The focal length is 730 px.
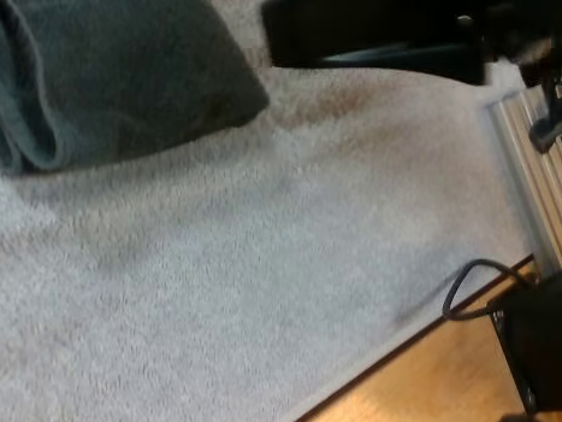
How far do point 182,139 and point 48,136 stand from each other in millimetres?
75

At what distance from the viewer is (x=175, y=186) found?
37.3 centimetres

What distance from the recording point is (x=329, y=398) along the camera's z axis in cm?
41.2

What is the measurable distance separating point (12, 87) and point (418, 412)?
1.002 feet

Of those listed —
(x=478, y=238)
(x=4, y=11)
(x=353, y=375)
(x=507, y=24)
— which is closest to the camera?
(x=507, y=24)

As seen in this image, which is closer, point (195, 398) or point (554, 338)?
point (195, 398)

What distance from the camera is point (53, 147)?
12.91 inches

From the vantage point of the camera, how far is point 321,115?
464 mm

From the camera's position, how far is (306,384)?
1.320 ft

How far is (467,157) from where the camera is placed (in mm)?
575

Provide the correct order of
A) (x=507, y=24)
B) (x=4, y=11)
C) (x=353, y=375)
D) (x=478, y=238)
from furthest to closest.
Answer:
1. (x=478, y=238)
2. (x=353, y=375)
3. (x=4, y=11)
4. (x=507, y=24)

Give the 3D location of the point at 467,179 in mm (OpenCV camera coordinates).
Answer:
(143, -24, 568)

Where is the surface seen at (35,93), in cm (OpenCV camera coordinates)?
(-11.0, -5.2, 32.9)

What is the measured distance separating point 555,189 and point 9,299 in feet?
1.619

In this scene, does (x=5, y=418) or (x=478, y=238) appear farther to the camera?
(x=478, y=238)

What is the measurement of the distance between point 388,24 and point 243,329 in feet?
0.614

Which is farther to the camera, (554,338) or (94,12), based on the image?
(554,338)

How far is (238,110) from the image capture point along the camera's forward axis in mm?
407

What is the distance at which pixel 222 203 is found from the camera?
0.392m

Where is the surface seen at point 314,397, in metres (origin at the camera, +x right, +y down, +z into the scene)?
(0.019, 0.103, 0.404)

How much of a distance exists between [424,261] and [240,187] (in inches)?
6.47

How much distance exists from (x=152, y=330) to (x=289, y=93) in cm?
17.8

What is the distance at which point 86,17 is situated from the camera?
0.357 metres
